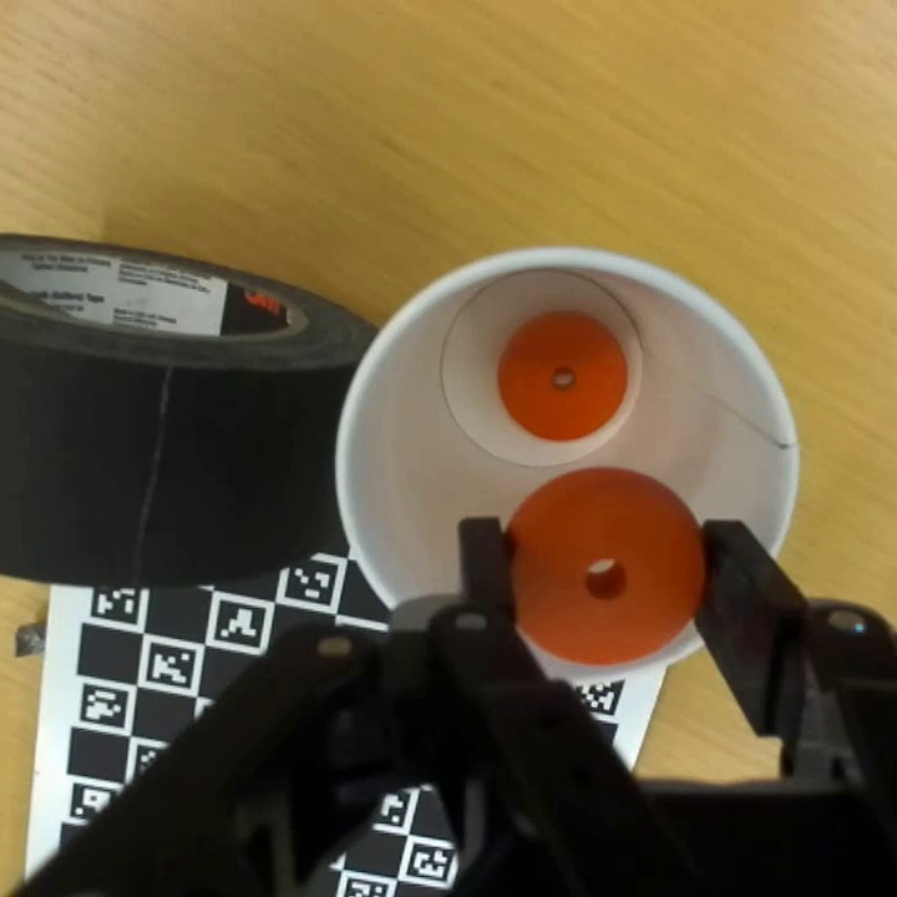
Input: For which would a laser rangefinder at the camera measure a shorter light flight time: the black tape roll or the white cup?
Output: The black tape roll
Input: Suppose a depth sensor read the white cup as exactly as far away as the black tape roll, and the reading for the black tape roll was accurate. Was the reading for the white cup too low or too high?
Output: Too low
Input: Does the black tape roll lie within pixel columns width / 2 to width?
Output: No
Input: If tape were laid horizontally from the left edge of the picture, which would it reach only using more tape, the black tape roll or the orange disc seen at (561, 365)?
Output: The orange disc
